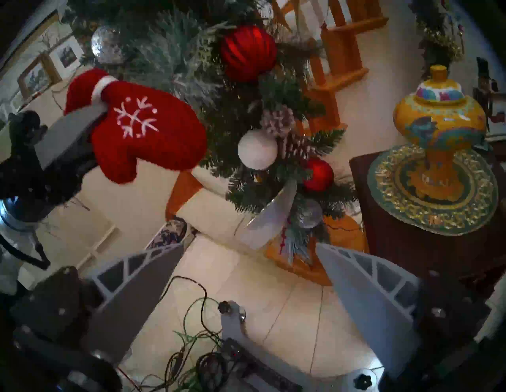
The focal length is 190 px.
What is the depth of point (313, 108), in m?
0.346
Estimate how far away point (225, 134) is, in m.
0.328
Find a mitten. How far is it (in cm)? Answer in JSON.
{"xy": [142, 128], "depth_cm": 12.0}
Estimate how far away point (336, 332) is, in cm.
72.6
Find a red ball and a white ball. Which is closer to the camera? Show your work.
Red ball: at (247, 54), depth ≈ 21.5 cm
White ball: at (257, 149), depth ≈ 30.5 cm
Compare the depths: 21.5 < 30.5
Answer: red ball
